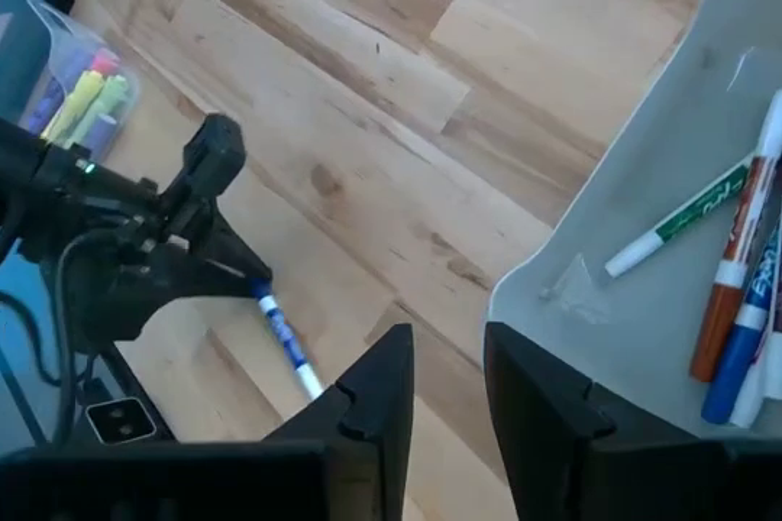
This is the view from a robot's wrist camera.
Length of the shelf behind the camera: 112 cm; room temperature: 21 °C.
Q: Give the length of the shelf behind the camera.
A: 112 cm
Q: What lateral offset do the fingertips have to make up to be aligned with the grey tray near [617, 317]?
A: right 9.9 cm
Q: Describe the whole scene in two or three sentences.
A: Two dark robot grippers are working over a light wooden surface. The one on the left has its tip at the end of a blue and white marker, while the open jaws of the other are at the bottom edge. A grey tray on the right holds several markers, and a clear container of colourful pens sits in the top left.
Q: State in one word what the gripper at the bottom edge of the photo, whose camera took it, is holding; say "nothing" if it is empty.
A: Nothing
Q: how far in front of the tool tip is the grey tray near [617, 317], along the approach
A: 12.4 cm
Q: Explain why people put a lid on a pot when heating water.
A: A lid traps heat and steam, so the water boils sooner and less energy is wasted.
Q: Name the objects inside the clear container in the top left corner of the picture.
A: Colourful markers or highlighters
